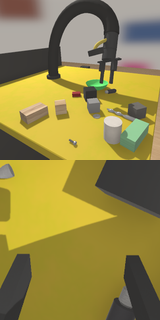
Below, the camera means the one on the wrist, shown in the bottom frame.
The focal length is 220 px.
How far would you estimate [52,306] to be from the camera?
19.9 centimetres

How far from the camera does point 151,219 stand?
0.563 feet

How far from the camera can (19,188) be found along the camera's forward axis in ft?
0.64

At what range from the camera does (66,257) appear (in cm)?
19.1

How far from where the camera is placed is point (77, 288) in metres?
0.19

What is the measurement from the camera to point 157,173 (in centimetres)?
12.4

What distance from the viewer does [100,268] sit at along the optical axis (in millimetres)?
185

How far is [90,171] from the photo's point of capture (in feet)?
0.59
